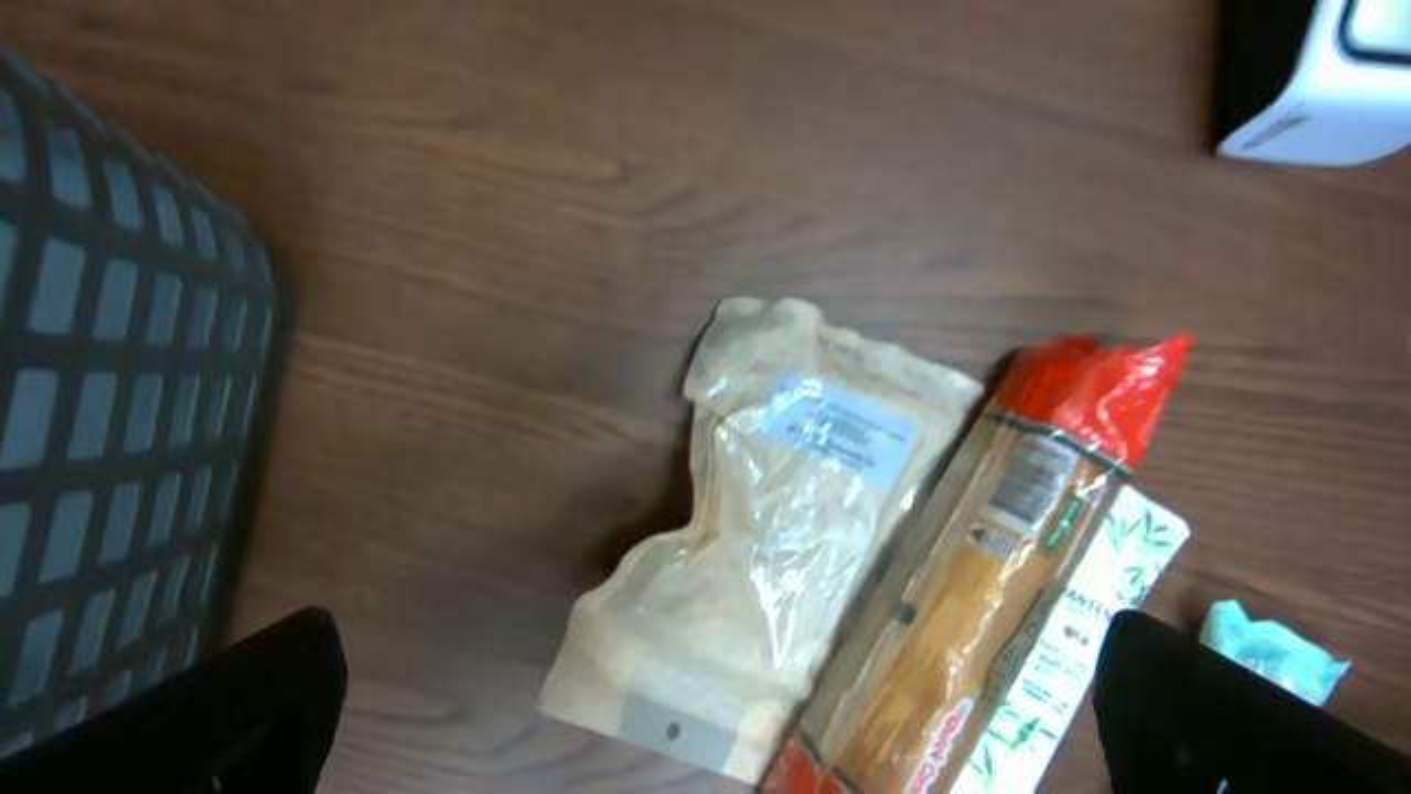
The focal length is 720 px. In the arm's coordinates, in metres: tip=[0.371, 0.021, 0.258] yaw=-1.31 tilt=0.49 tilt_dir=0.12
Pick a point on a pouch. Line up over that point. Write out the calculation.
Pouch: pixel (783, 519)
Spot straight below the gripper: (665, 479)
Error right in the picture ≈ 0.054 m
Error up in the picture ≈ -0.015 m
Picture right, in the arm's axes = (cos(yaw), sin(yaw)) = (cos(-1.31), sin(-1.31)) = (0.258, -0.966)
Picture up, in the arm's axes = (-sin(yaw), cos(yaw)) = (0.966, 0.258)
Move = error right * picture right + error up * picture up = 0.054 * (0.258, -0.966) + (-0.015) * (0.966, 0.258) = (-0.001, -0.056) m
Goal = tip + move = (0.371, 0.021) + (-0.001, -0.056) = (0.370, -0.035) m
Length of the move = sqrt((-0.001)^2 + (-0.056)^2) = 0.056 m
Lined up before moving (within 0.02 m)? 0.056 >= 0.02, so no
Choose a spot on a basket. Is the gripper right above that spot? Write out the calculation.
Basket: pixel (111, 420)
Spot straight below the gripper: (665, 479)
Error right in the picture ≈ -0.171 m
Error up in the picture ≈ 0.028 m
Picture right, in the arm's axes = (cos(yaw), sin(yaw)) = (cos(-1.31), sin(-1.31)) = (0.258, -0.966)
Picture up, in the arm's axes = (-sin(yaw), cos(yaw)) = (0.966, 0.258)
Move = error right * picture right + error up * picture up = -0.171 * (0.258, -0.966) + 0.028 * (0.966, 0.258) = (-0.017, 0.172) m
Goal = tip + move = (0.371, 0.021) + (-0.017, 0.172) = (0.354, 0.193) m
Length of the move = sqrt((-0.017)^2 + 0.172^2) = 0.173 m
Lined up (within 0.02 m)? 0.173 >= 0.02, so no
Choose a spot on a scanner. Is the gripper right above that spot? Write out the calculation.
Scanner: pixel (1345, 100)
Spot straight below the gripper: (665, 479)
Error right in the picture ≈ 0.308 m
Error up in the picture ≈ 0.181 m
Picture right, in the arm's axes = (cos(yaw), sin(yaw)) = (cos(-1.31), sin(-1.31)) = (0.258, -0.966)
Picture up, in the arm's axes = (-sin(yaw), cos(yaw)) = (0.966, 0.258)
Move = error right * picture right + error up * picture up = 0.308 * (0.258, -0.966) + 0.181 * (0.966, 0.258) = (0.254, -0.251) m
Goal = tip + move = (0.371, 0.021) + (0.254, -0.251) = (0.625, -0.230) m
Length of the move = sqrt(0.254^2 + (-0.251)^2) = 0.357 m
Lined up (within 0.02 m)? 0.357 >= 0.02, so no
